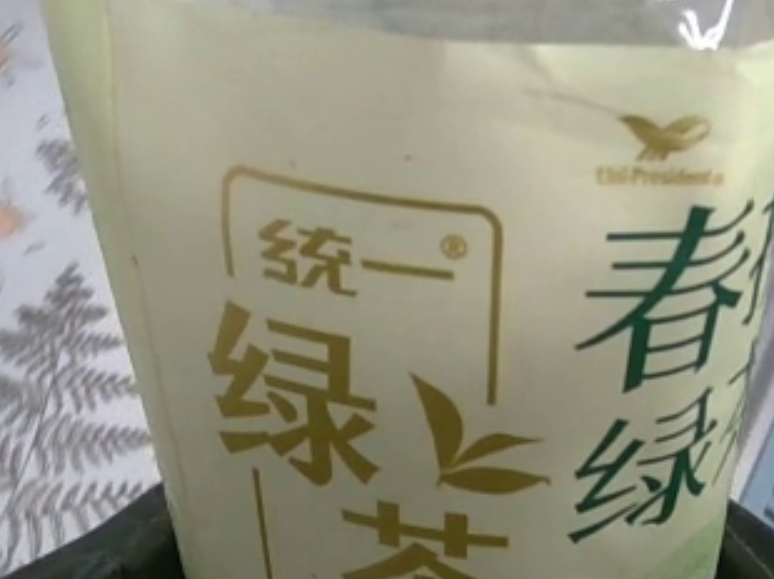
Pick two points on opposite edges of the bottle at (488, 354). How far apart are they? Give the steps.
Actual size ≈ 5.0 cm
Endpoints: (133, 354), (750, 354)
Apparent size = 750 − 133 = 617 px
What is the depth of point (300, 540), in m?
0.081
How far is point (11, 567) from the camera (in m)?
0.323
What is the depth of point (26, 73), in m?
0.352
